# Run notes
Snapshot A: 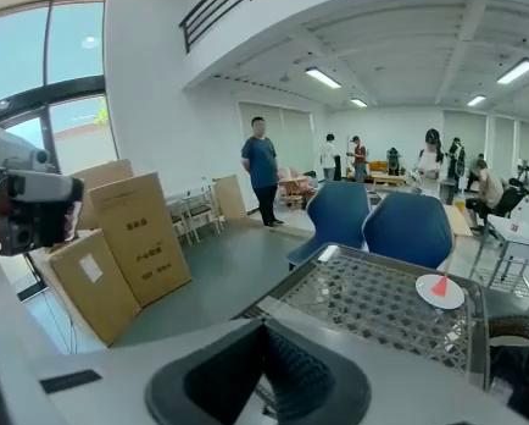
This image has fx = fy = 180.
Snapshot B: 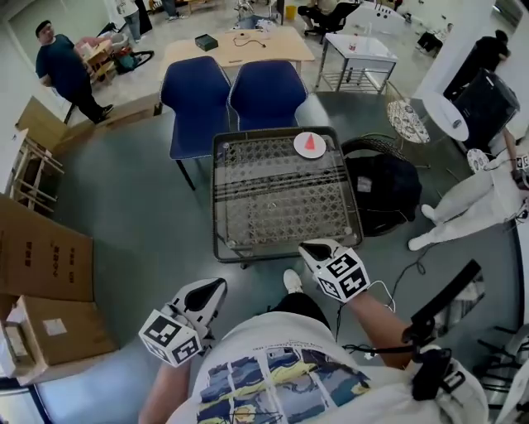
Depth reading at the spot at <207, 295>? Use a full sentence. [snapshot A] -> In camera coordinates, the spot at <207, 295> has a depth of 146 cm.
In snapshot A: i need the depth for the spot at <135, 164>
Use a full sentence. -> The distance from the camera to the spot at <135, 164> is 246 cm.
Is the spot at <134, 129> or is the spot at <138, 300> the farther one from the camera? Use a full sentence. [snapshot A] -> Ranking the spot at <134, 129> and the spot at <138, 300> by depth, the farther comes out as the spot at <134, 129>.
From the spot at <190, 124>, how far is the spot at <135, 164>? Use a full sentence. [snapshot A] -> The distance from the spot at <190, 124> to the spot at <135, 164> is 114 cm.
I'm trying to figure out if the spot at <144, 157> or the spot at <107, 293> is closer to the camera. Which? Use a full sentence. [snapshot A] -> Of the spot at <144, 157> and the spot at <107, 293>, the lower depth value goes to the spot at <107, 293>.
